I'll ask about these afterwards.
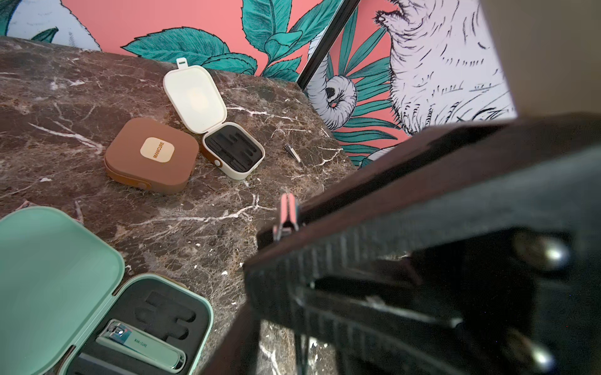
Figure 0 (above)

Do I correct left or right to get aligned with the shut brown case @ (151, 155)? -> left
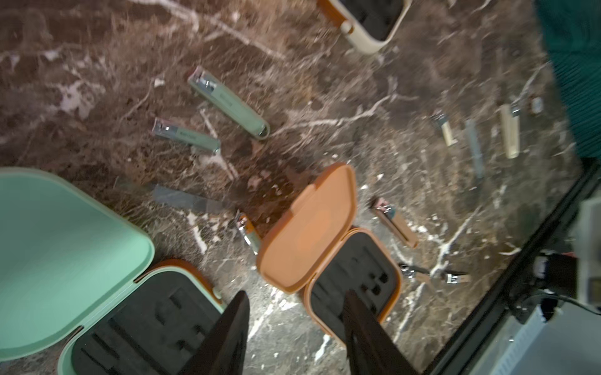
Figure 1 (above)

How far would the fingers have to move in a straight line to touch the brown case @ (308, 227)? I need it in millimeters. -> roughly 81 mm
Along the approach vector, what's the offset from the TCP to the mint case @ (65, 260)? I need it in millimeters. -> roughly 38 mm
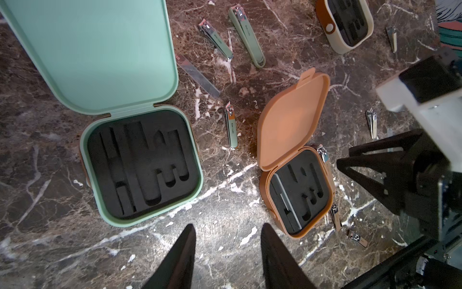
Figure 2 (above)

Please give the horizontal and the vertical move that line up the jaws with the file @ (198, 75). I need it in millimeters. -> left: 37 mm, up: 63 mm
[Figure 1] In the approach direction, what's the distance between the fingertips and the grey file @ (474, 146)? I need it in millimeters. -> roughly 263 mm
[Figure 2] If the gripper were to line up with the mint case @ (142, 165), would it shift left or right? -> left
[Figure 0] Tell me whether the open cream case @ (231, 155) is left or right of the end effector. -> left
